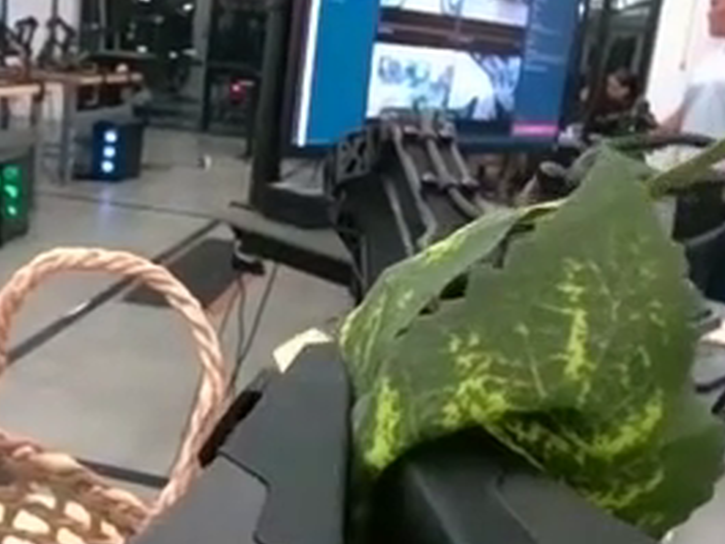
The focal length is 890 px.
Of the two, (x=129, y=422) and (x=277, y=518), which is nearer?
(x=277, y=518)

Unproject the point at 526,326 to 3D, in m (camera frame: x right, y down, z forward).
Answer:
(0.016, 0.005, 0.089)

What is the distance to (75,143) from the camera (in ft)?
17.768

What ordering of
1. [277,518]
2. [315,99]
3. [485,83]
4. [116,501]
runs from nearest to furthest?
[277,518]
[116,501]
[315,99]
[485,83]

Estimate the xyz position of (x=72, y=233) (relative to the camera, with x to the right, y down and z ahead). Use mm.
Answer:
(-1553, -205, 4589)

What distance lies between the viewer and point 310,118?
1231 millimetres

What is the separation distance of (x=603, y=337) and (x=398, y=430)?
23 mm

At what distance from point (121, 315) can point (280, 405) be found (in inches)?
148.49

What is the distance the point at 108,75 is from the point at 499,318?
5.701 meters

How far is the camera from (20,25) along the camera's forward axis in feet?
17.390

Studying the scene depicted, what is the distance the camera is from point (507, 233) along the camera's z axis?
9.6cm

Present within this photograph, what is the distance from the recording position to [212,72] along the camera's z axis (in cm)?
579.9

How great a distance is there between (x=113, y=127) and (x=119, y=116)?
0.086m

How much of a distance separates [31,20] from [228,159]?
158.5 cm

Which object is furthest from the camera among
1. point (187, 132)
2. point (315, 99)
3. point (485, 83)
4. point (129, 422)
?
point (187, 132)

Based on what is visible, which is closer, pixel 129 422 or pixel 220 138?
pixel 129 422

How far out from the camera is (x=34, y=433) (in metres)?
2.633

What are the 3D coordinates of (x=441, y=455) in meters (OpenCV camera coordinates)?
(0.006, 0.016, 0.078)

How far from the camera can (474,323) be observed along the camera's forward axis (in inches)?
3.47

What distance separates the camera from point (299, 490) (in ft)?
0.229

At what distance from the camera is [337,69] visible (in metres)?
1.248

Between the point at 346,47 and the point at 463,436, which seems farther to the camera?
the point at 346,47

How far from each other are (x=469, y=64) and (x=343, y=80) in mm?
287
